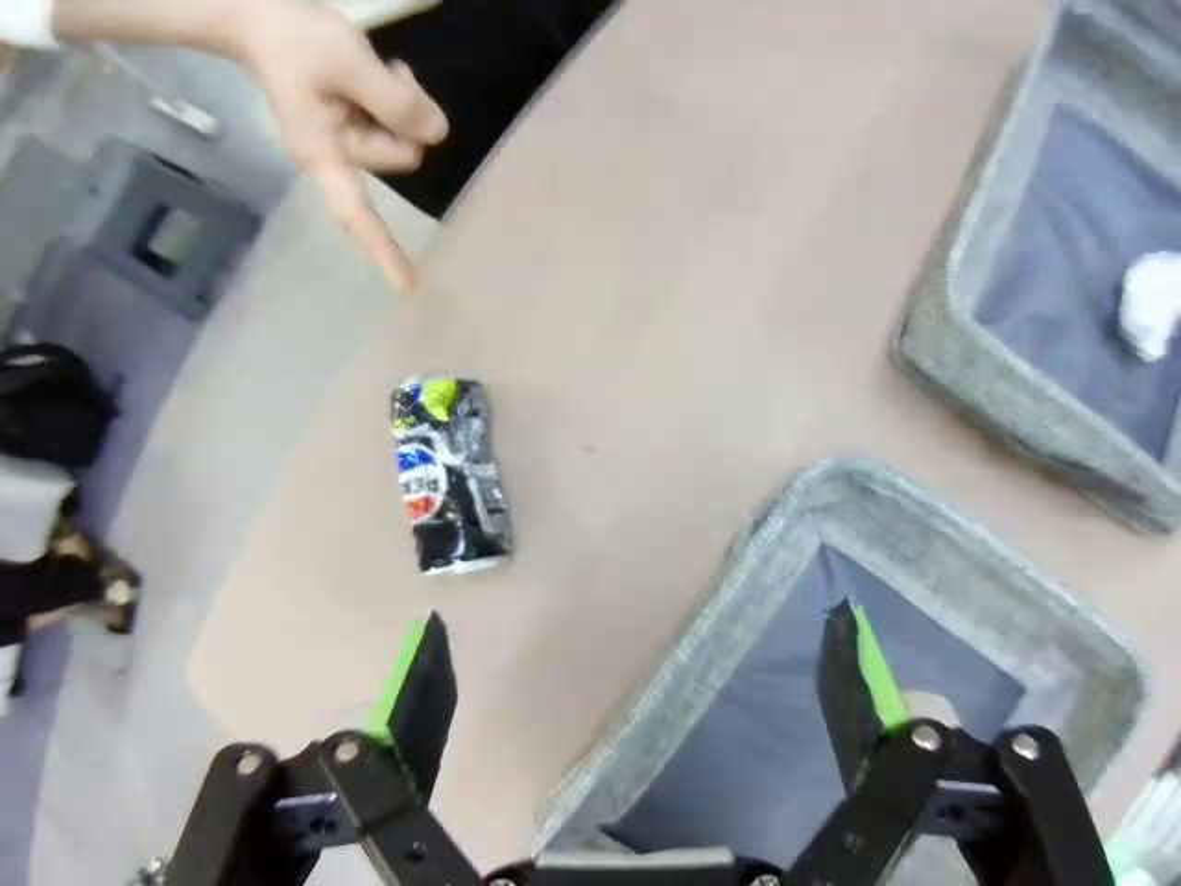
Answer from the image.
To grasp the dark printed can, the gripper must open about 6 cm.
In real life, the dark printed can is about 11 cm long.
